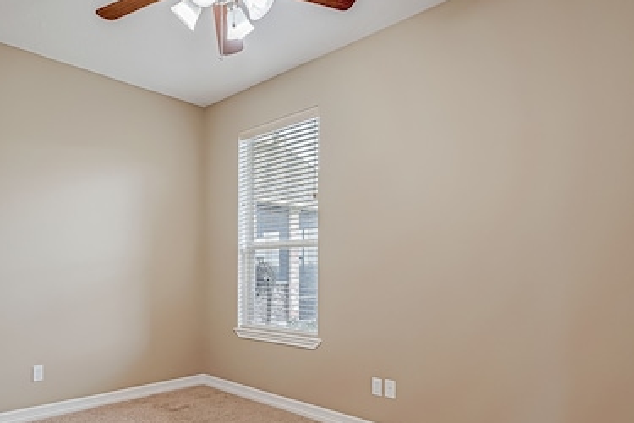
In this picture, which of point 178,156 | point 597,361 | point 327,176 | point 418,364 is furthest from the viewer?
point 178,156

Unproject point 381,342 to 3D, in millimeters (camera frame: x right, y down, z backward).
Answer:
(418, 894, -3153)

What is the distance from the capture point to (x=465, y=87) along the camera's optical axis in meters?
2.98

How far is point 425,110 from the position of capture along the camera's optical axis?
123 inches

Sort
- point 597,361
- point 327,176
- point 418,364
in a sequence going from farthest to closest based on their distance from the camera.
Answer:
point 327,176, point 418,364, point 597,361

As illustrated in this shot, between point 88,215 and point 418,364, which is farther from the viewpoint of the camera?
point 88,215

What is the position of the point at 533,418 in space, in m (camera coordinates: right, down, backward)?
(1.11, 1.09, -2.51)

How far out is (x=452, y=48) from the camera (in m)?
3.06

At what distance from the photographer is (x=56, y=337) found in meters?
3.27

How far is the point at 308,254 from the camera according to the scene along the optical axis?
3723 mm

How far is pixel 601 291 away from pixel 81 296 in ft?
11.2

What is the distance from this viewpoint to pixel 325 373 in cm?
341

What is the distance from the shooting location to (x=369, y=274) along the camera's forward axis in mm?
3264

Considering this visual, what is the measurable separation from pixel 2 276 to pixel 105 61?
1.81 metres

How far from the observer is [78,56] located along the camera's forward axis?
3.47 metres

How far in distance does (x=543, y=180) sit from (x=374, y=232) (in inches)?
41.1

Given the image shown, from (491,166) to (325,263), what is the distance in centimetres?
130

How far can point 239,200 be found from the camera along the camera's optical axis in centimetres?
426

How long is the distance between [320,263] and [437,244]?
0.92m

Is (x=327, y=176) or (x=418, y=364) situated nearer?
(x=418, y=364)

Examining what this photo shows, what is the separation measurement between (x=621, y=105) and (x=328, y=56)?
191cm

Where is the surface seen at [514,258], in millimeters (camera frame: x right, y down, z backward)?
(1044, 269, -2683)
